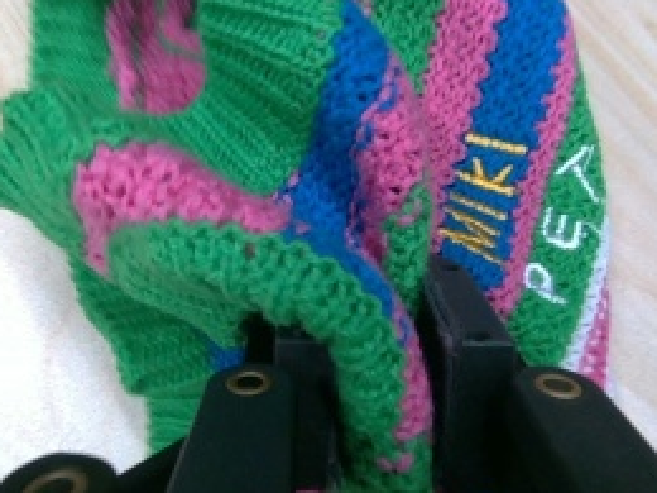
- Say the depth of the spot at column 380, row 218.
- approx. 8.7 cm
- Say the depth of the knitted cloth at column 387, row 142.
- approx. 8.5 cm
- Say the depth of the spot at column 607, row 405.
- approx. 6.6 cm
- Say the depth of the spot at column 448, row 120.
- approx. 10.3 cm
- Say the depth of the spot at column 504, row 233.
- approx. 10.3 cm
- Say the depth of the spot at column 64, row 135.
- approx. 8.3 cm
